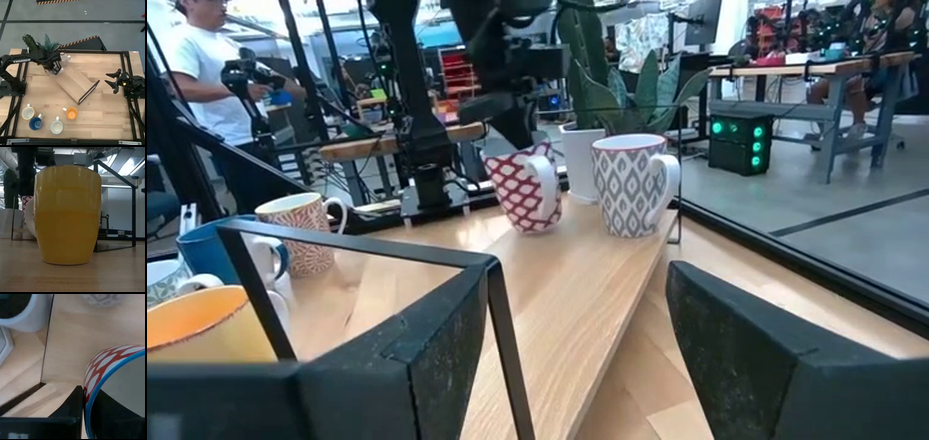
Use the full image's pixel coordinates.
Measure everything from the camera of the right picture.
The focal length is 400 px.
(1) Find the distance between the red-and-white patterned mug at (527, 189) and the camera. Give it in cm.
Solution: roughly 47.4 cm
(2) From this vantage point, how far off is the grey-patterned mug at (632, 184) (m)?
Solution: roughly 0.420 m
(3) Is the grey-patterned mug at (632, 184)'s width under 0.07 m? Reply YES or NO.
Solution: NO
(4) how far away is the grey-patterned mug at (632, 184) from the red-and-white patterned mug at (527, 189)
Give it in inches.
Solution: roughly 4.9 in
